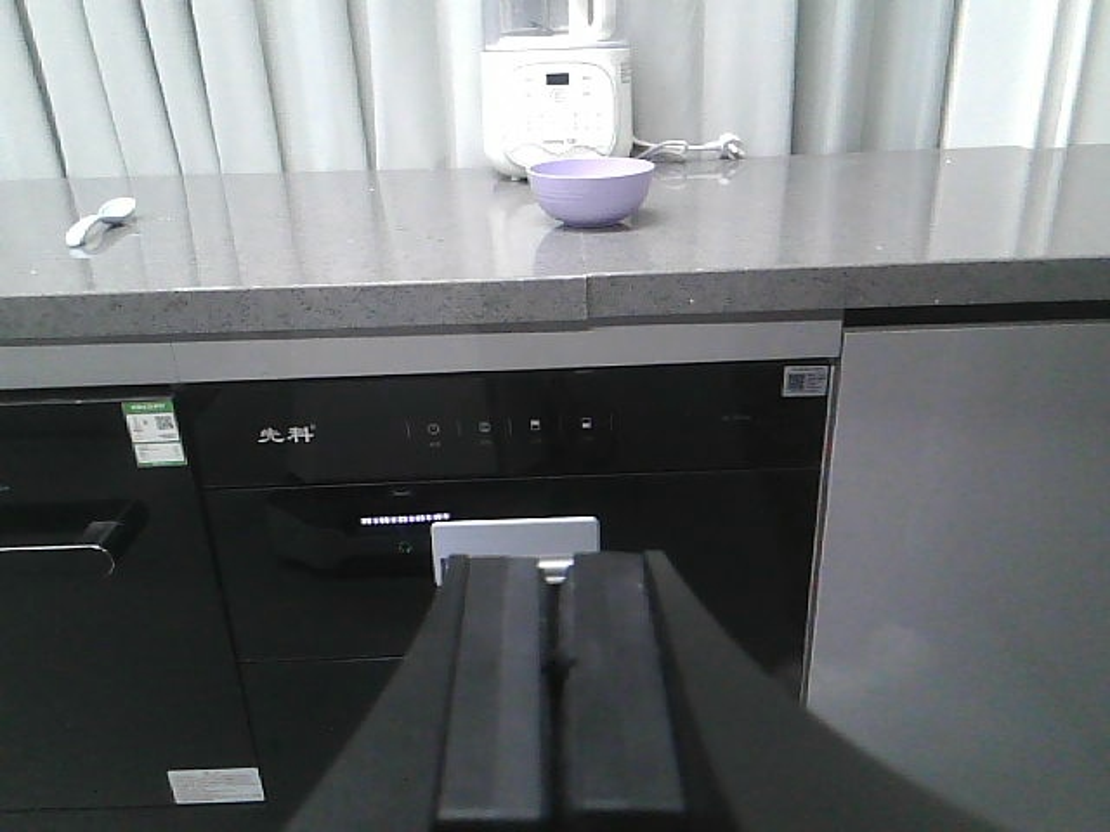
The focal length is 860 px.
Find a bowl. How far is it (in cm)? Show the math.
Location: (583, 191)
Edges: (533, 192), (647, 192)
Size in pixels = 647 - 533 = 114 px
Physical size ~ 11.7 cm
Distance = focal length * physical size / size in pixels = 860 * 11.7 / 114 = 88.3 cm
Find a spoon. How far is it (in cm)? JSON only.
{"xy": [117, 208], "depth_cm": 98.7}
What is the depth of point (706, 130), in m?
1.32
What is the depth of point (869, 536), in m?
0.84
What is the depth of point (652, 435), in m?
0.81
